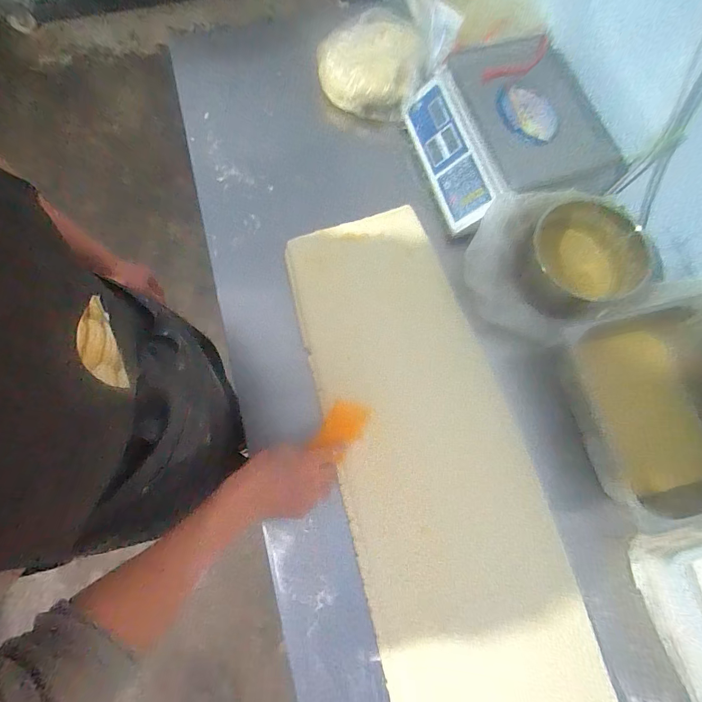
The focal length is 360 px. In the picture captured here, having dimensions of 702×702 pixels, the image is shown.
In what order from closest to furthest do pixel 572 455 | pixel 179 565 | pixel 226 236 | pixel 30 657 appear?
pixel 30 657 < pixel 179 565 < pixel 572 455 < pixel 226 236

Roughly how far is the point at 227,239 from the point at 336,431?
0.466 metres

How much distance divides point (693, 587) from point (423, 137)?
35.55 inches

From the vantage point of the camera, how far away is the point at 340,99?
0.821 m

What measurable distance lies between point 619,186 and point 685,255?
175 millimetres

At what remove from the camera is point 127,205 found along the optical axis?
1.760 meters

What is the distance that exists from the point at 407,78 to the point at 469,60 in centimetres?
13.0

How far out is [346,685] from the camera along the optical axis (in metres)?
0.549

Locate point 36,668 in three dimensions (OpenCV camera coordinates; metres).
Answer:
(-0.250, 0.252, 0.286)

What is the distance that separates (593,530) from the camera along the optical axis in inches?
23.91

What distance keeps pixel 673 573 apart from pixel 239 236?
36.40 inches

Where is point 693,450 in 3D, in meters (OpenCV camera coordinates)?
(0.577, 0.168, 0.608)

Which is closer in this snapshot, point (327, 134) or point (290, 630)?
point (290, 630)

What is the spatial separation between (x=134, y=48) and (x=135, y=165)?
764mm

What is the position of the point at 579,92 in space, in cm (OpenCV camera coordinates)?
(45.9, -52.0, 72.5)

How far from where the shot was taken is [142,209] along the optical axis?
1753mm

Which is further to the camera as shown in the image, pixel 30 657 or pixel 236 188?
pixel 236 188

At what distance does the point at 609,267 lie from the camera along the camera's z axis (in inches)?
27.19

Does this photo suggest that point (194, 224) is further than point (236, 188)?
Yes

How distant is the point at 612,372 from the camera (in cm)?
70.0

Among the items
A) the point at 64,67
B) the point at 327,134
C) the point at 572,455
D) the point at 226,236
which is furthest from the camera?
the point at 64,67

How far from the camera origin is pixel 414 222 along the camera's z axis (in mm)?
738

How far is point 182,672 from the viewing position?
3.936ft
